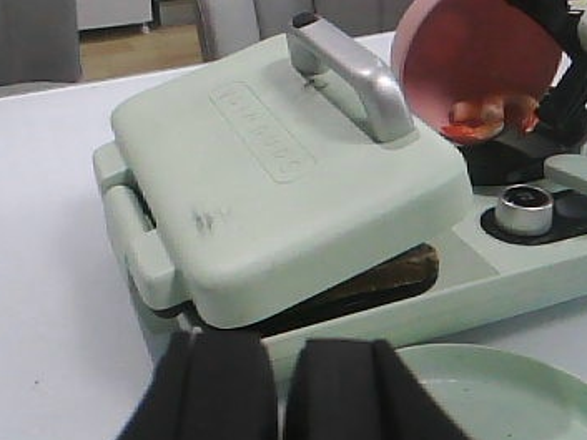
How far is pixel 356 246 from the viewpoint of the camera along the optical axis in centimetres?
41.5

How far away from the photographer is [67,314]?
54.1 centimetres

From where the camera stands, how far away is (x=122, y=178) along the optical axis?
532 mm

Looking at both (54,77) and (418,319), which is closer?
(418,319)

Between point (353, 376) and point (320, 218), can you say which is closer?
point (353, 376)

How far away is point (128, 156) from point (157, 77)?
0.397 meters

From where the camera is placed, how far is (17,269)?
0.589 meters

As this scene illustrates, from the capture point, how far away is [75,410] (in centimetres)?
46.4

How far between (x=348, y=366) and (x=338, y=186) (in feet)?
1.076

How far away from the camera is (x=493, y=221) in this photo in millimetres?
506

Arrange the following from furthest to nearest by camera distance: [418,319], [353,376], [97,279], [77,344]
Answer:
[97,279], [77,344], [418,319], [353,376]

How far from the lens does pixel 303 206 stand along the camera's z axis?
1.402 ft

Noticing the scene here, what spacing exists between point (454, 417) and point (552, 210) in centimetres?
15.1

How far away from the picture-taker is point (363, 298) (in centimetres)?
44.7

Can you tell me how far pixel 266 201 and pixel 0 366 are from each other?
20.0 centimetres

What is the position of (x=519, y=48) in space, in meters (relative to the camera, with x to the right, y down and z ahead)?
(0.164, -0.125, 0.593)

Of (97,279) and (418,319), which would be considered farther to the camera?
(97,279)

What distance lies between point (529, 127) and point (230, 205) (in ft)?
0.836

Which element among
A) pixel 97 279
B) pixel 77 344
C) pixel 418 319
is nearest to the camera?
pixel 418 319

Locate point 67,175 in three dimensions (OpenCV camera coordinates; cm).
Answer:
(-19.8, -3.9, 71.4)

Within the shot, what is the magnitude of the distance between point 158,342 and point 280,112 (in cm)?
16.4

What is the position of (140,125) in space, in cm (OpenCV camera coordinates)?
(-10.3, -6.4, 54.8)

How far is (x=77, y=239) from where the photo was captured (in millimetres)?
622
